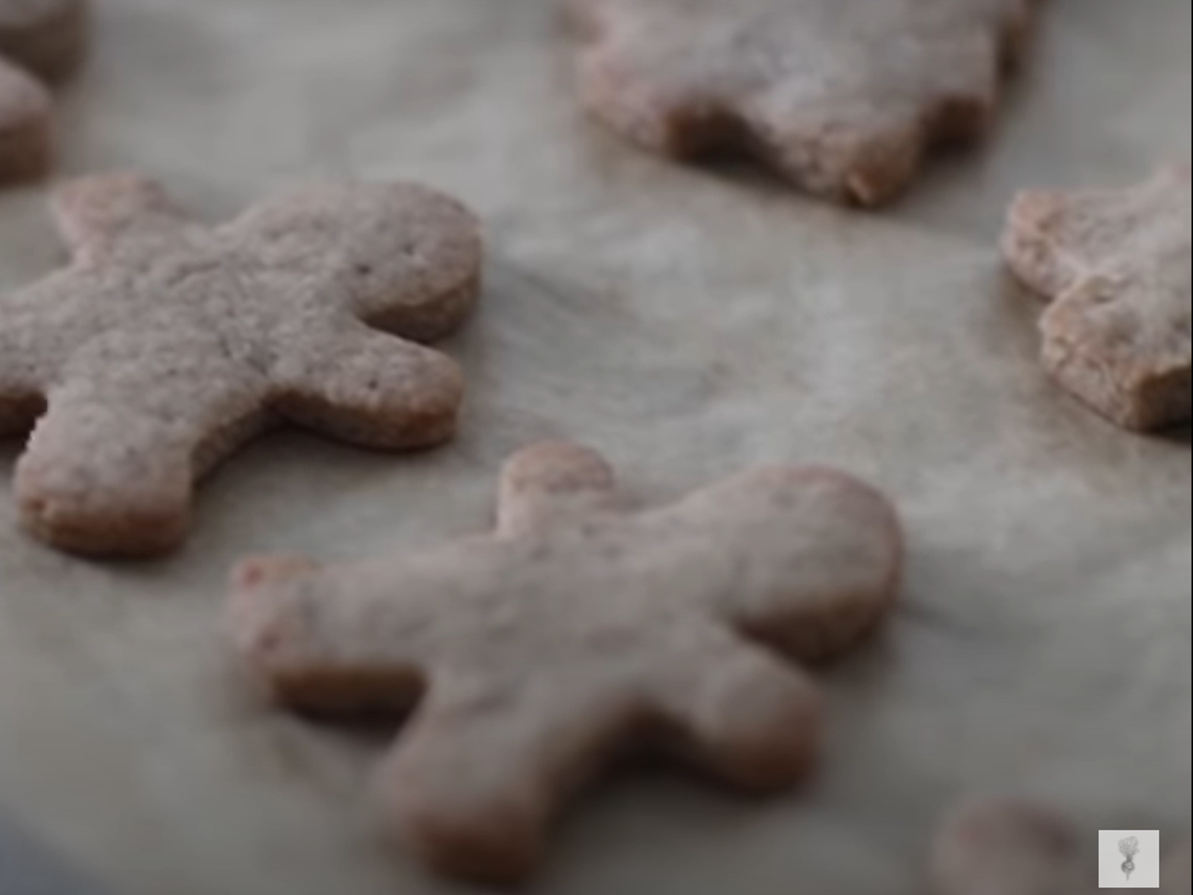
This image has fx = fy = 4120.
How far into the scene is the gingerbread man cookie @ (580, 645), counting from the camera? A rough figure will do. approximately 19 in
